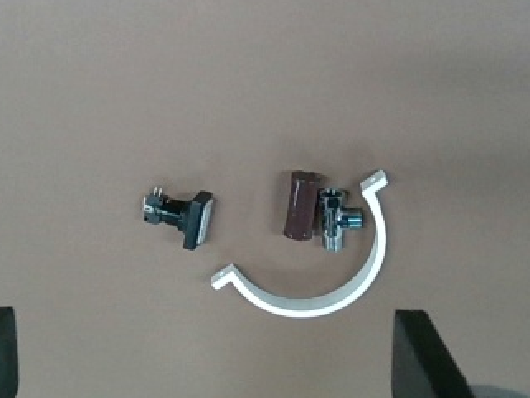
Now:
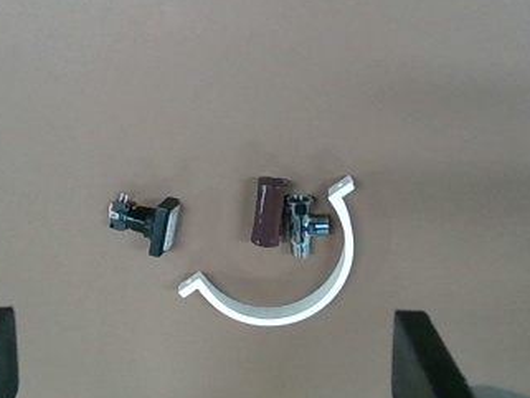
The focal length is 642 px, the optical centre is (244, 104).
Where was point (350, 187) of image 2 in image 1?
[383, 182]
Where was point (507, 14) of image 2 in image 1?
out of view
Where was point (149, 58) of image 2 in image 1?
[183, 53]
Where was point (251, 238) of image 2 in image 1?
[284, 232]
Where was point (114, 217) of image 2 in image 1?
[148, 210]
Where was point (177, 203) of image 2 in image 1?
[210, 197]
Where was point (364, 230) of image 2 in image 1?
[395, 223]
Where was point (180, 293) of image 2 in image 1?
[213, 285]
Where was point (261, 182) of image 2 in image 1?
[294, 176]
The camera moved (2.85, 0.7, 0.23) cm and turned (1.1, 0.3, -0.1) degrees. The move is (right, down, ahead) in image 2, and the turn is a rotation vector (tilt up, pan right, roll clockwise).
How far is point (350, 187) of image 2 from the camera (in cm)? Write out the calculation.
Match in image 1: (383, 182)
Lens distortion: small
Without the rotation = (383, 182) rotated by (-1.1, -0.3, 0.1) degrees = (380, 195)
Disparity in x = 380 - 350 = 30 px
Pixels from centre = 380 - 244 = 136 px
Depth = (focal length · move right - pixels from centre · move ahead) / disparity = (642 · 2.85 - 136 · 0.23) / 30 = (1829.7 - 31.28) / 30 = 1798.42 / 30 = 59.9 cm
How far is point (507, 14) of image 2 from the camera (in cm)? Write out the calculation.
Match in image 1: out of view, so can't triangulate
Depth ≈ 58.0 cm
